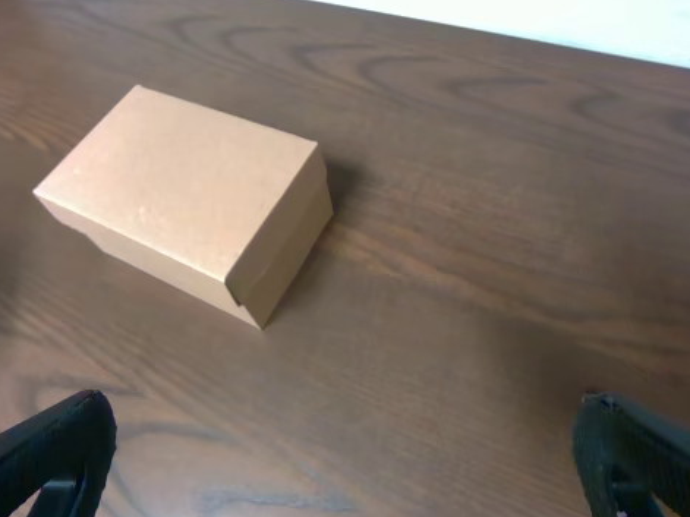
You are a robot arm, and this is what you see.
**Work out how far the point at [321, 204] is from the camera's viewpoint. Report lengths in millimeters. Reply in plain English.**
Depth: 421 mm.

**Which has the lower depth value, the point at [487, 418] or the point at [368, 207]? Reply in plain English.**
The point at [487, 418], it seems.

**For this image, determine the depth of the point at [339, 359]. Report lengths in millimeters. Reply in plain English.**
Approximately 390 mm.

**What depth does the camera see the point at [66, 129] at, in millimeters? Reply in plain English.**
I'd estimate 560 mm.

**Range to the point at [78, 384], in millimeters? Reply in plain English.**
Roughly 402 mm from the viewpoint.

**camera to the point at [75, 88] distance pls
Report lengths in millimeters. Reply in plain English.**
About 597 mm.

**How distant is the point at [66, 129] from the point at [75, 88], in millimeters? Reply in plain English.**
Around 74 mm, point to point.

